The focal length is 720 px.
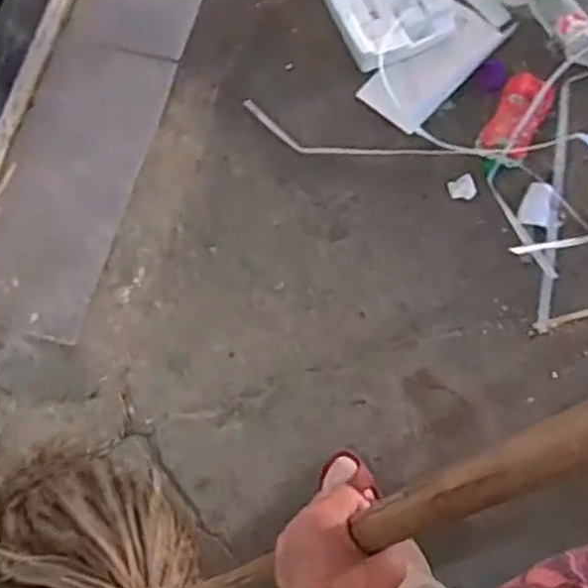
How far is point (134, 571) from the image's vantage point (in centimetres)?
122.3

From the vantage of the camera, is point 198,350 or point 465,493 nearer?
point 465,493

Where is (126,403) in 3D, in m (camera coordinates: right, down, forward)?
(-0.310, 0.202, 1.356)

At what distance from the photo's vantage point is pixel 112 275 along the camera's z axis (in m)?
1.405

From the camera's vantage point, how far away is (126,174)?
4.750ft

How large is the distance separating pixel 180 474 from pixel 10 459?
1.072ft

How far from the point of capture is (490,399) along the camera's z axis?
4.249ft

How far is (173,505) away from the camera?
1.296 meters

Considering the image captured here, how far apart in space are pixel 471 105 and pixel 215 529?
94.1 cm

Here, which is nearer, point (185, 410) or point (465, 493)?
point (465, 493)

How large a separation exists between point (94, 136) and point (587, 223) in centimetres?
98.3

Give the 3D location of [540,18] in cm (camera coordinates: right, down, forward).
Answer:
(50.8, -56.6, 144.0)

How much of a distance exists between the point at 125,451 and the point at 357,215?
2.041 ft

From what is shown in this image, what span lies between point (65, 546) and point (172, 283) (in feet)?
1.653

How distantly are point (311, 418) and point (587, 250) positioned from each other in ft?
1.992

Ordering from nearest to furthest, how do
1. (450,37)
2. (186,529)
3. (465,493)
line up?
(465,493)
(186,529)
(450,37)

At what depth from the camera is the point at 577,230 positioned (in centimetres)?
134.2

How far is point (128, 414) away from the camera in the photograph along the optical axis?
1.349 meters

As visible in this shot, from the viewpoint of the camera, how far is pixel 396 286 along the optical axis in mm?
1370

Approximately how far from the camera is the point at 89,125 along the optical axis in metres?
1.456

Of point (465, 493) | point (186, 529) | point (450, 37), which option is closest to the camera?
point (465, 493)

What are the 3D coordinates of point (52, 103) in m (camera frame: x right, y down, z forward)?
(-0.487, -0.386, 1.459)
